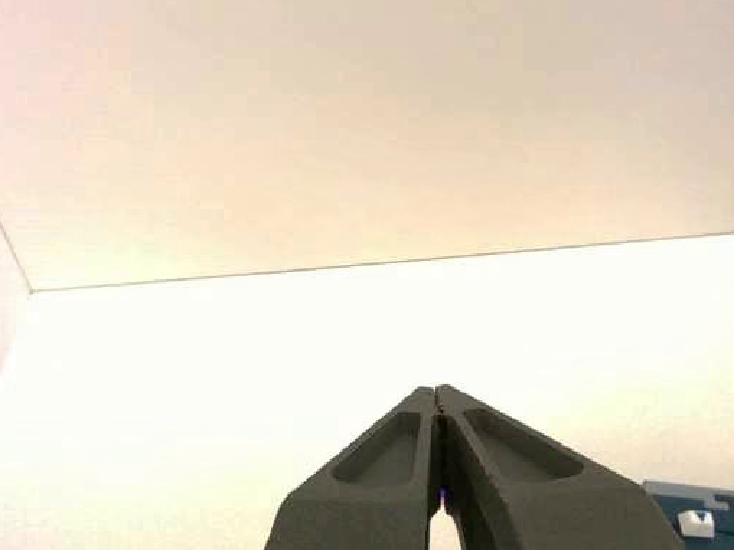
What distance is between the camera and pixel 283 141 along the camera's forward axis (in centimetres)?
60.0

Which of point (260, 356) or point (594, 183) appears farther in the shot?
point (594, 183)

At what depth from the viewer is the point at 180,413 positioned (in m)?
0.56

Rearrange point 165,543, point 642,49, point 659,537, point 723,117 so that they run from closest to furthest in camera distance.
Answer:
1. point 659,537
2. point 165,543
3. point 642,49
4. point 723,117

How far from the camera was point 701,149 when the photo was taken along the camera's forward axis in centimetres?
65.7

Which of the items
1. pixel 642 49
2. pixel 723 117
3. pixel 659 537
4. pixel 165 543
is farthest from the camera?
pixel 723 117

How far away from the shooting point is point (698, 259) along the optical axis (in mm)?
708

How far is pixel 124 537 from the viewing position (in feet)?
1.56

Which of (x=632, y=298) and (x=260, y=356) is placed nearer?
(x=260, y=356)

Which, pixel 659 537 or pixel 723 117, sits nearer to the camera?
pixel 659 537

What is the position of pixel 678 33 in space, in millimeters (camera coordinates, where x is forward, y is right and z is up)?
(573, 288, 223)

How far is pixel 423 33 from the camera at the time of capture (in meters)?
0.55

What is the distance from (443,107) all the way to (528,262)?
0.706ft

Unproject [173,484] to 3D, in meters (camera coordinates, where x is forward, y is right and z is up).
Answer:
(0.509, -0.157, -0.172)

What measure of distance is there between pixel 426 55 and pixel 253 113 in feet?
0.54

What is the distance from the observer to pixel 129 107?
1.850ft

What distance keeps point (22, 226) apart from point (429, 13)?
1.439 feet

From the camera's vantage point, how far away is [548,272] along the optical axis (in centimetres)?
69.6

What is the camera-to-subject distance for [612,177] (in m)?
0.67

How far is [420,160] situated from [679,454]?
14.24 inches

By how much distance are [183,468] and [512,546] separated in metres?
0.49

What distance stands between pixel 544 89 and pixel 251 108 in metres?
0.27

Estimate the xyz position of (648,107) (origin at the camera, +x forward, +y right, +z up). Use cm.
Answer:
(61.8, 28.1, 16.8)
